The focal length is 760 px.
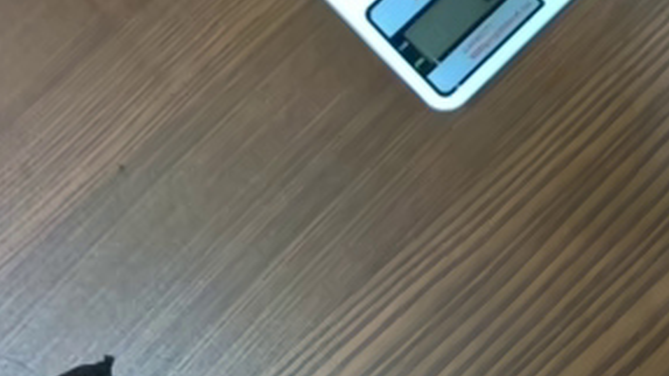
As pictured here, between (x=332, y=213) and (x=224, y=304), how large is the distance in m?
0.064

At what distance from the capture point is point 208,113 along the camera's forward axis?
0.377 metres

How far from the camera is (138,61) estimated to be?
0.383 m

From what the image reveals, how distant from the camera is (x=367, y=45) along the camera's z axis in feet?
1.214

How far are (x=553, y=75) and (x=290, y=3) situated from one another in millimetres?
133

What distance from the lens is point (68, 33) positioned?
38.8 cm

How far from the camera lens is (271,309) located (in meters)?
0.369

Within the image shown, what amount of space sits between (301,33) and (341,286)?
0.122 metres

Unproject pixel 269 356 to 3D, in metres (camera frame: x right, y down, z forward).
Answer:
(-0.028, 0.077, 0.368)

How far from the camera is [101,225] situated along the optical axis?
0.381 m

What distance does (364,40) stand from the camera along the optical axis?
0.370 meters

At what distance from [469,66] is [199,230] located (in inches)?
5.81

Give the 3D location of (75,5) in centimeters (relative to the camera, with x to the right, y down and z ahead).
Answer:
(-12.0, -8.8, 38.8)

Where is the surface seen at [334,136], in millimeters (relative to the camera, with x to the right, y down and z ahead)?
(1, -25, 370)

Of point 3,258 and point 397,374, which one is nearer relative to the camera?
point 397,374

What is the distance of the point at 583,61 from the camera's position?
357 mm

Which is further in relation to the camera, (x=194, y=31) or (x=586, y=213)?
(x=194, y=31)

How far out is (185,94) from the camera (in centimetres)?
37.9

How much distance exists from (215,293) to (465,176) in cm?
12.8

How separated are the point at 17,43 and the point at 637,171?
11.93 inches

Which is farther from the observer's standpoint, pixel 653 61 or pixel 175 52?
pixel 175 52
